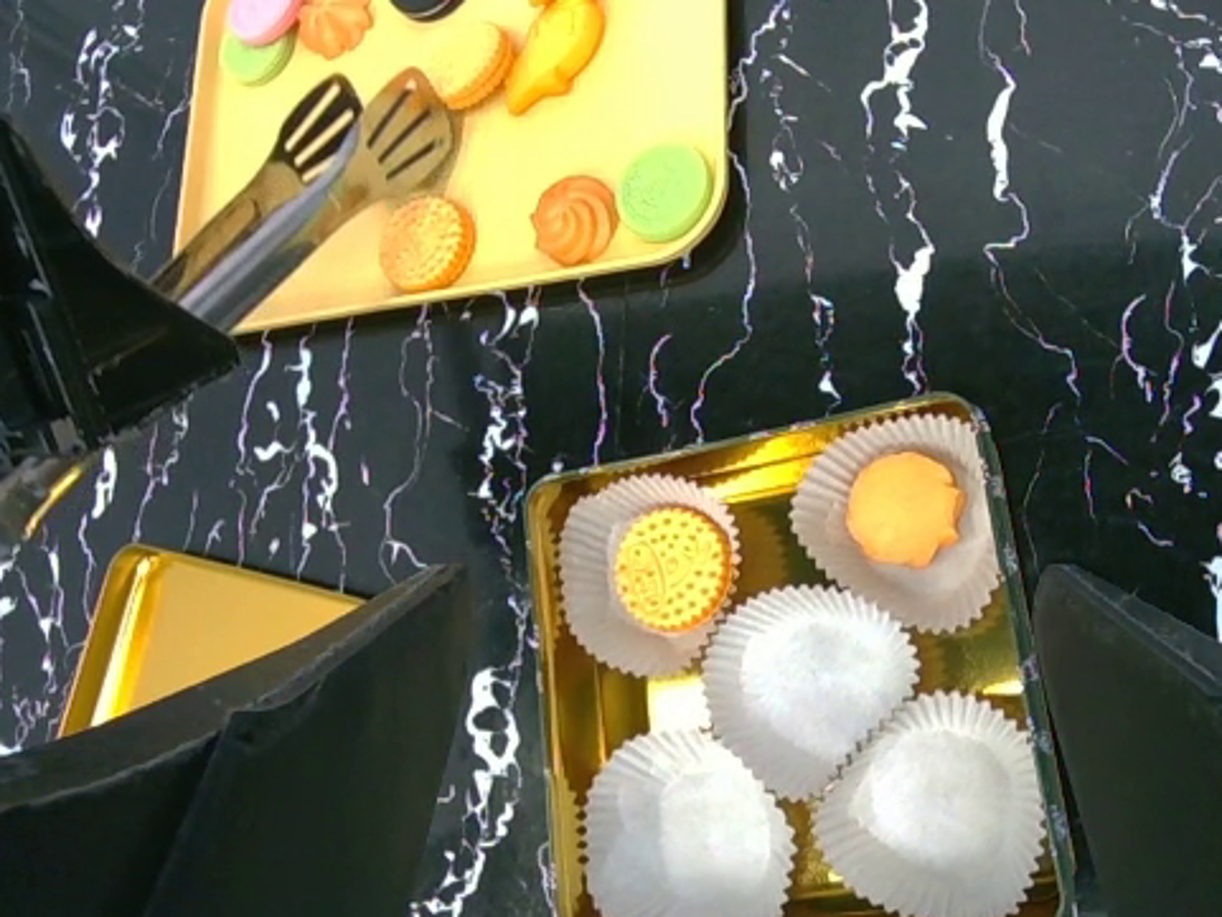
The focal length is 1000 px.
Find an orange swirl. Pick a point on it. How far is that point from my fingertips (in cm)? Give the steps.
Where the fingertips would meet: pixel (750, 593), depth ~ 14.9 cm
Orange swirl: pixel (575, 217), depth ~ 43.6 cm
Forward = object depth - fingertip depth = 43.6 - 14.9 = 28.7 cm
Right of the fingertips ~ -8.0 cm
Down from the fingertips ~ -12.7 cm
Straight-line distance = sqrt(forward**2 + right**2 + down**2) = sqrt(28.7**2 + (-8.0)**2 + (-12.7)**2) = 32.4 cm
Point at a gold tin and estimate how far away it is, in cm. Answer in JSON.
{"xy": [595, 707], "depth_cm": 38.4}
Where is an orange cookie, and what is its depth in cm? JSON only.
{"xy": [428, 242], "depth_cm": 46.0}
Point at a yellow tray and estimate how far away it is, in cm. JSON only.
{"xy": [654, 85], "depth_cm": 44.9}
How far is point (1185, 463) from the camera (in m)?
0.350
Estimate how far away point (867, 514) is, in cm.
35.9
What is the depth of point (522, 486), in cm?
43.5
